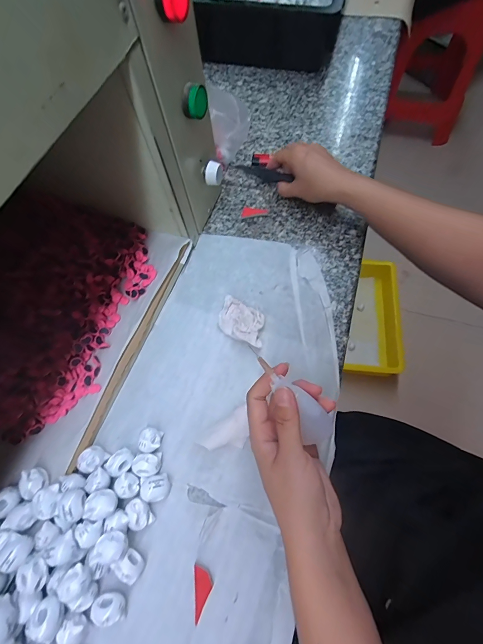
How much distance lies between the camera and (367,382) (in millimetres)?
1074

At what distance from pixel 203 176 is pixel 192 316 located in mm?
171

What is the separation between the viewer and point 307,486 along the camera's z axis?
217mm

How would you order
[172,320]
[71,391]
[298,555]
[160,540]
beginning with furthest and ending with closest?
[172,320]
[71,391]
[160,540]
[298,555]

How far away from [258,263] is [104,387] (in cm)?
22.8

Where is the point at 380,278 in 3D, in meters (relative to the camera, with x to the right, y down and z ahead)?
(0.492, -0.153, 1.098)

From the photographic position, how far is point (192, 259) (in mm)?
402

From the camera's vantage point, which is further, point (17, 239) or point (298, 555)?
point (17, 239)

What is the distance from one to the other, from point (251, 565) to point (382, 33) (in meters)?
0.919

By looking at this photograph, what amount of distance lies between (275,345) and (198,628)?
0.250 meters

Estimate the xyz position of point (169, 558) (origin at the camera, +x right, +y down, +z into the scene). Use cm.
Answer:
(-6.3, 20.5, 26.9)

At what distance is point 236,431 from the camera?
292 mm

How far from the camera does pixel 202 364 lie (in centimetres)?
34.3

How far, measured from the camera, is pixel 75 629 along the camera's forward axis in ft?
0.791

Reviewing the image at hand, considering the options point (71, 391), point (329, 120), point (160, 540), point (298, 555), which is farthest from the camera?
point (329, 120)

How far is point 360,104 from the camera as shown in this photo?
0.530m

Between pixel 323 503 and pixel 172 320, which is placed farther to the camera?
pixel 172 320

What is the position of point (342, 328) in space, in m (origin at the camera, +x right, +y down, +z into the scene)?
(0.115, 0.008, 0.354)

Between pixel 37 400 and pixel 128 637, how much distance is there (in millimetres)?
220

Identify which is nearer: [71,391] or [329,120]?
[71,391]

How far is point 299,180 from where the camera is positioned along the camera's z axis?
0.394 meters

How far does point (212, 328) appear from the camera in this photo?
360 mm

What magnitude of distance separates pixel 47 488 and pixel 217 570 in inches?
6.44
